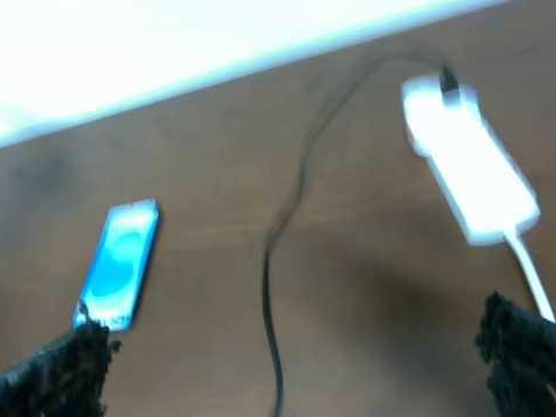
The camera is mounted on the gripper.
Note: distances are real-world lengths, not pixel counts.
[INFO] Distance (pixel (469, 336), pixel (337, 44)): 46.8 centimetres
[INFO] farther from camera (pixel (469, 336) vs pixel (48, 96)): pixel (48, 96)
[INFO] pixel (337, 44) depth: 58.9 centimetres
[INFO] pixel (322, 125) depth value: 48.7 centimetres
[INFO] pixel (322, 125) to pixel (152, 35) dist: 32.2 centimetres
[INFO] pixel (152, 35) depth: 59.0 centimetres
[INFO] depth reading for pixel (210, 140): 53.0 centimetres
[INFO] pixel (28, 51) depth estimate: 60.0 centimetres
